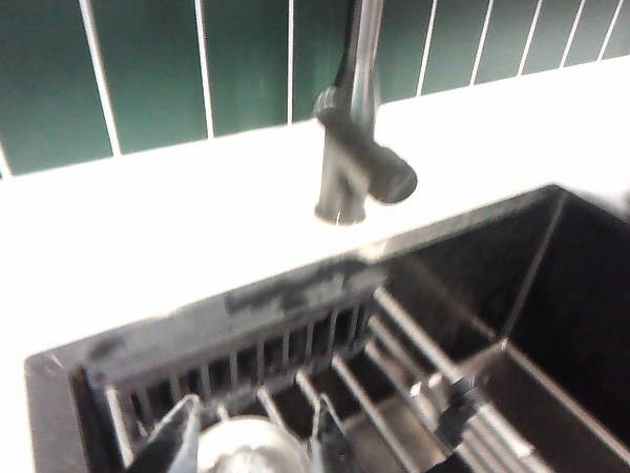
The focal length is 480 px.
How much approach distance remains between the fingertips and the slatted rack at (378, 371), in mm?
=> About 212mm.
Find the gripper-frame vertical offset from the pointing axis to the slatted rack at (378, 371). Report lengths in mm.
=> Down: 206mm.
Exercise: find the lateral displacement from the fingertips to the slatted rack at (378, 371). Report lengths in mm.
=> Right: 67mm.
